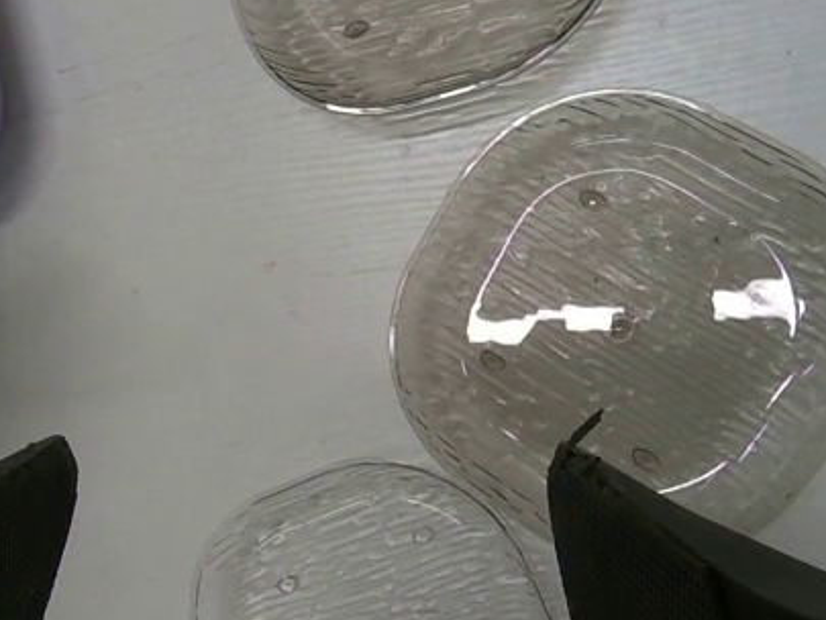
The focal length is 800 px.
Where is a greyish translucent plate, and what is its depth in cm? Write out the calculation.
Position in the image: (639, 262)
Edges: (523, 521), (756, 133)
Span in the image = √((756 - 523)² + (521 - 133)²) = 453 px
Actual span ≈ 15.1 cm
Distance from the camera = focal length · actual span / span in the image = 800 · 15.1 / 453 = 26.7 cm
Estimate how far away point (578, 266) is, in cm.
27.7
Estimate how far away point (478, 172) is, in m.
0.287
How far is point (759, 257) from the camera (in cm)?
25.6
